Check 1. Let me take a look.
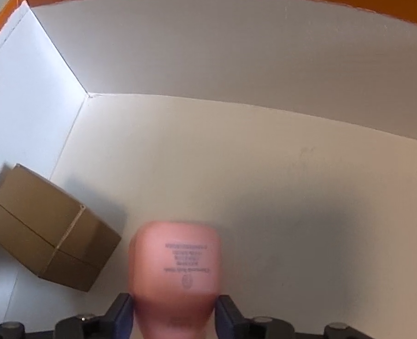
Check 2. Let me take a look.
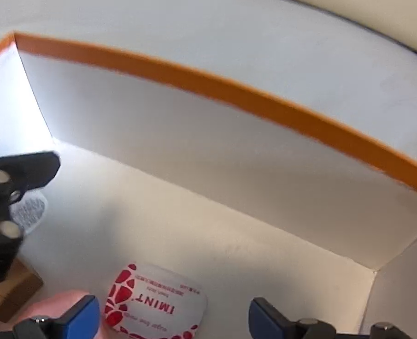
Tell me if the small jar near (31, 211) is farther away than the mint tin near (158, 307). yes
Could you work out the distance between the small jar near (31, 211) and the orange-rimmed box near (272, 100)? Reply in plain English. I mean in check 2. About 19.4 cm apart.
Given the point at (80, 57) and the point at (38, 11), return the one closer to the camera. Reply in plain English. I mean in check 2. Pretty sure it's the point at (80, 57).
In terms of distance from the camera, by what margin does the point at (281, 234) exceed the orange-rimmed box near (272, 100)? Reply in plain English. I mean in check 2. The gap is 7.9 cm.
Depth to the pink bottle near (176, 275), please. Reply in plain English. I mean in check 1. Looks like 13.7 cm.
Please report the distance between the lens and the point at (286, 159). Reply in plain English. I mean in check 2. Depth: 20.6 cm.
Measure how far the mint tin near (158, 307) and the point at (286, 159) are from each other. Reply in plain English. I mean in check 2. About 12.0 cm apart.
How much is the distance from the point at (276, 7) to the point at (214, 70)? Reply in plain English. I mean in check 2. ~20.0 cm
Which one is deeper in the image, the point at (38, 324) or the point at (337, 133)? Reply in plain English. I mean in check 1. It would be the point at (337, 133).
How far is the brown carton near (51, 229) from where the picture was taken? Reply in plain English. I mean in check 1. It's 17.7 cm away.
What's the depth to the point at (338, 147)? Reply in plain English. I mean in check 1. Maybe 24.2 cm.
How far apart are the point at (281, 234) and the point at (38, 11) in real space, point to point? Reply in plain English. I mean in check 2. It's about 44.7 cm.
